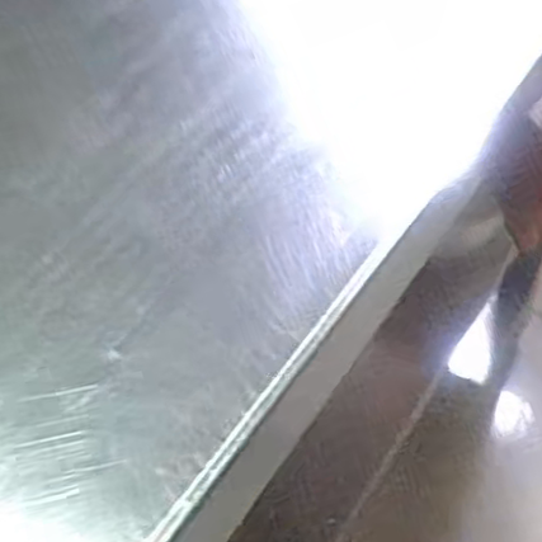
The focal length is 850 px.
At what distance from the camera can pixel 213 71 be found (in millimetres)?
398

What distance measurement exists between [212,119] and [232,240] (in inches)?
2.57

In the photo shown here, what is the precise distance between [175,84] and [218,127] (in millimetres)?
40

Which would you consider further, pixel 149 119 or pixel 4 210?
pixel 149 119

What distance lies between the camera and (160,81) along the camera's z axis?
1.312ft

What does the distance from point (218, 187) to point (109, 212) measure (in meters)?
0.043

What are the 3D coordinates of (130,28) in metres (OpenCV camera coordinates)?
(-0.072, -0.125, 0.434)

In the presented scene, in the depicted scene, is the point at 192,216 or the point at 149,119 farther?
the point at 149,119

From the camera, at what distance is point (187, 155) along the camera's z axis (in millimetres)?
361

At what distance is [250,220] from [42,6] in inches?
7.30

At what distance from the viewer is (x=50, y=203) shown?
345 mm

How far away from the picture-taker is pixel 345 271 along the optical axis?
35.8 centimetres

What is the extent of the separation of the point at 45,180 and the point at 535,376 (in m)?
1.227

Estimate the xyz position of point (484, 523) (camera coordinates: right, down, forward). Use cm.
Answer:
(31.2, 36.4, 126.0)

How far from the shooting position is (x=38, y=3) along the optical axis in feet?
1.452

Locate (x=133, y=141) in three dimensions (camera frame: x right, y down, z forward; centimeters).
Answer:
(-5.8, -5.6, 36.9)

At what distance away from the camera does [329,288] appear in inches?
14.08

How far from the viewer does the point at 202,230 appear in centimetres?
34.2

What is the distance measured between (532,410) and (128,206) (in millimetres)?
1199

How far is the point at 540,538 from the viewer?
1285mm

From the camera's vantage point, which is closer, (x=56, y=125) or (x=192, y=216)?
(x=192, y=216)
